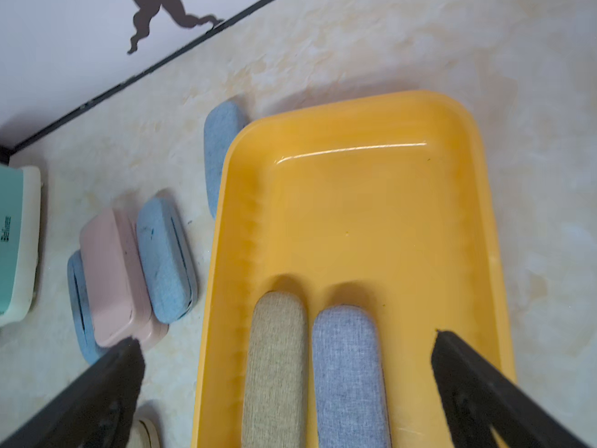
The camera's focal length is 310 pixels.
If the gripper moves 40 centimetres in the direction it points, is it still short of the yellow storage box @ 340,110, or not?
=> No
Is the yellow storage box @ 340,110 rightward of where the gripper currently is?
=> Yes
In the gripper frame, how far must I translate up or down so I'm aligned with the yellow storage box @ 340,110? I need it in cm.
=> up by 0.8
